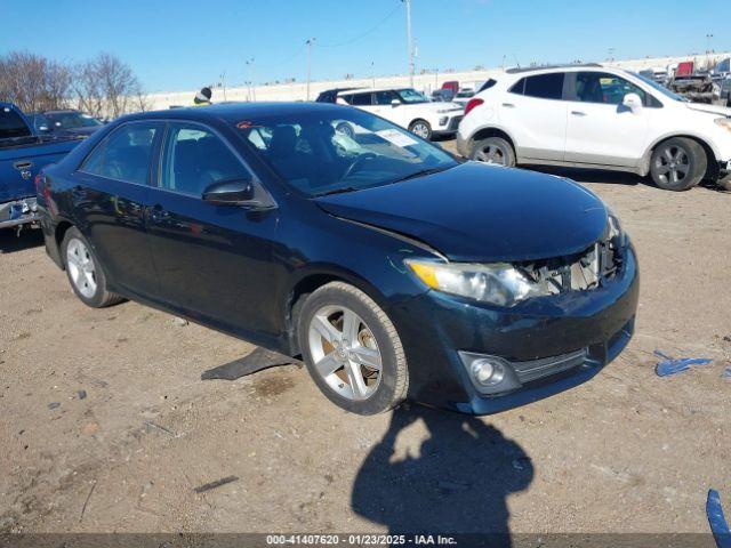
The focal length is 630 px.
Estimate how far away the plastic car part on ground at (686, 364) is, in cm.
375.6
